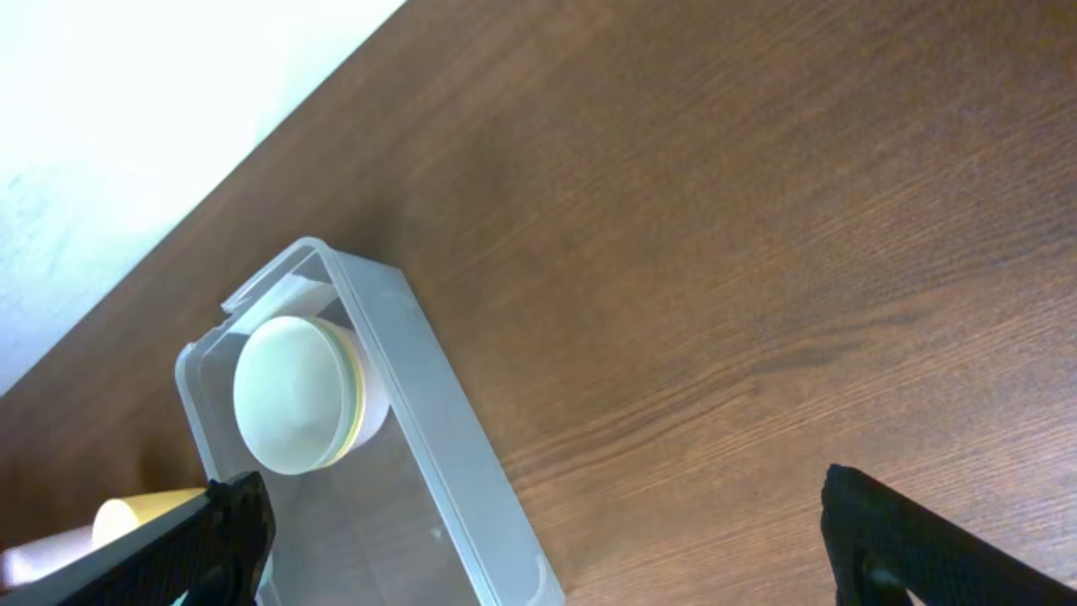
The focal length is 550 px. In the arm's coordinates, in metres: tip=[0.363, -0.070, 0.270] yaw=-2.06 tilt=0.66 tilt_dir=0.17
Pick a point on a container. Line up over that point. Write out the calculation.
Container: pixel (406, 531)
Where the gripper would land: (723, 388)
Offset right in the image ≈ -0.251 m
Offset up in the image ≈ -0.128 m
Image right, in the arm's axes = (cos(yaw), sin(yaw)) = (cos(-2.06), sin(-2.06)) = (-0.470, -0.883)
Image up, in the arm's axes = (-sin(yaw), cos(yaw)) = (0.883, -0.470)
Move = offset right · image right + offset up · image up = -0.251 · (-0.470, -0.883) + (-0.128) · (0.883, -0.470) = (0.005, 0.282) m
New position = tip + move = (0.363, -0.070) + (0.005, 0.282) = (0.368, 0.212) m
Distance to move = √(0.005² + 0.282²) = 0.282 m
Lined up to begin with (within 0.02 m)? 0.282 ≥ 0.02, so no
